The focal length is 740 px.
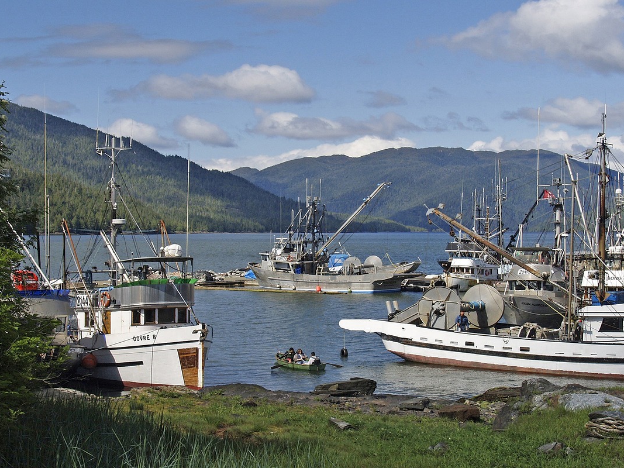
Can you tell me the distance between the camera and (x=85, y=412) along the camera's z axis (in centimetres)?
1443

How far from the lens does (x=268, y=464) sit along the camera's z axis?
12.1 metres

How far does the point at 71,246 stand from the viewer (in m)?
38.3

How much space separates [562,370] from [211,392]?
17.8m

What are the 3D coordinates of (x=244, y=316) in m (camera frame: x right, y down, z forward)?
(-5.90, 7.15, 64.88)

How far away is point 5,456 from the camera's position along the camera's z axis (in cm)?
1151

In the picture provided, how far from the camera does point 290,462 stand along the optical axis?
40.5ft

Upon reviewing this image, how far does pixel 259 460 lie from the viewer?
12300 millimetres

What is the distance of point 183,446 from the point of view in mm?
13061

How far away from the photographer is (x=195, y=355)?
3155 centimetres

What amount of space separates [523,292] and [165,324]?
81.7 feet

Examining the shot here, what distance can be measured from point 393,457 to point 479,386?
67.4 ft

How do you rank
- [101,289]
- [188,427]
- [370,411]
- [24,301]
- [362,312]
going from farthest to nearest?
[362,312] → [101,289] → [370,411] → [188,427] → [24,301]

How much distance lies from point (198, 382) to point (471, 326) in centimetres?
1698

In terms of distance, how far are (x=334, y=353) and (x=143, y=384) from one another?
52.3 ft

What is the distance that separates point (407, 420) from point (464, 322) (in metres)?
18.7

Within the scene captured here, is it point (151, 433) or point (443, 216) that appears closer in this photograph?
point (151, 433)

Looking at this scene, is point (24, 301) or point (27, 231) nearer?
point (24, 301)

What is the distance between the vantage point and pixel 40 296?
3233 centimetres

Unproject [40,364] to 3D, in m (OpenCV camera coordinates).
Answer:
(-4.38, 2.10, 12.06)

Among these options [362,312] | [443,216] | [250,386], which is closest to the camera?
[250,386]

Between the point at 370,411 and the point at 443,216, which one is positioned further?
the point at 443,216

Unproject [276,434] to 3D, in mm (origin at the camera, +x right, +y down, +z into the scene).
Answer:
(-833, 4780, 17722)
